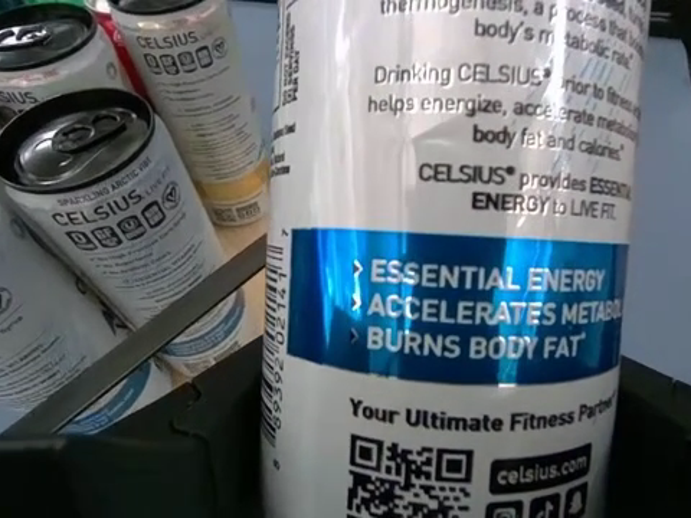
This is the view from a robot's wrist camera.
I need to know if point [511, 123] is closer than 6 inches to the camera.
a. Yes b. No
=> a. Yes
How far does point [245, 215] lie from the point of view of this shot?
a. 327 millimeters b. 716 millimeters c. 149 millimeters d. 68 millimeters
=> a. 327 millimeters
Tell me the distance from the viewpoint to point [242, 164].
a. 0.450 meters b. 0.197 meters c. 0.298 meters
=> c. 0.298 meters
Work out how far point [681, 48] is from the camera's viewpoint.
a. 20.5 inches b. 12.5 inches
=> a. 20.5 inches
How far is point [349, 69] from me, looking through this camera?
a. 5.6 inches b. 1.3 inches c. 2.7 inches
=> c. 2.7 inches
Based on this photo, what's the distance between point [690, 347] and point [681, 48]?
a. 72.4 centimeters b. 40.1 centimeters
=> b. 40.1 centimeters
